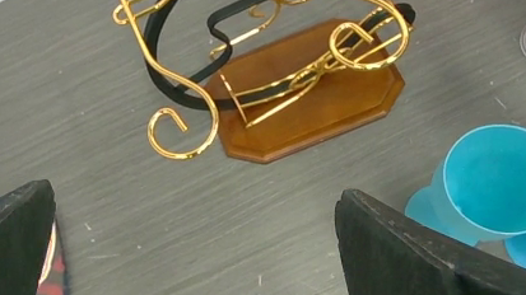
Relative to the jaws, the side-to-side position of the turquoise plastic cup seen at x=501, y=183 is 26 centimetres right.
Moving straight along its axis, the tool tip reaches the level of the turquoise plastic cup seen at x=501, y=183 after 16 centimetres.
